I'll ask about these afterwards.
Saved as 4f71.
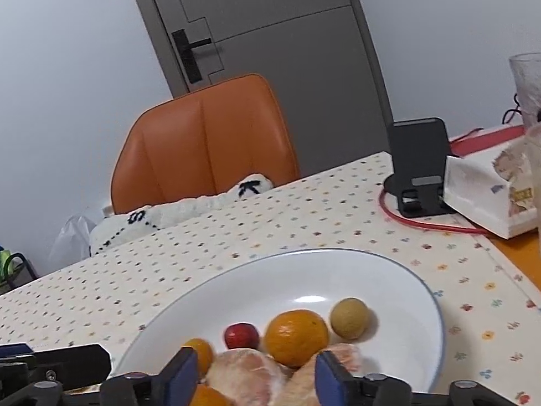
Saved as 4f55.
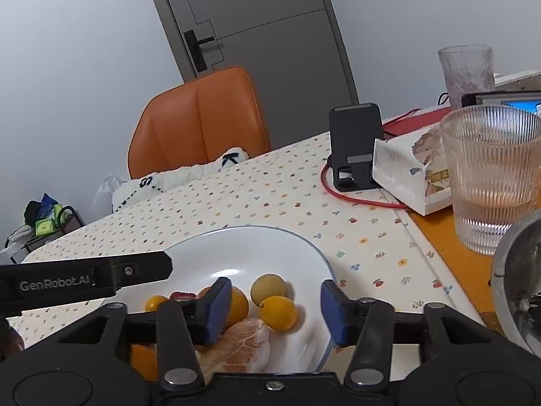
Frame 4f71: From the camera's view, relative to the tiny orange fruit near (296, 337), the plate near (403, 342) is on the right.
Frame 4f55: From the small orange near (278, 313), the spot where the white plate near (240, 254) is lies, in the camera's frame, 3.2 centimeters left, 2.9 centimeters up and 7.4 centimeters forward.
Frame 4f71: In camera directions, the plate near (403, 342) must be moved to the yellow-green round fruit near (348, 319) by 2.8 centimeters left, 1.1 centimeters up and 2.6 centimeters forward.
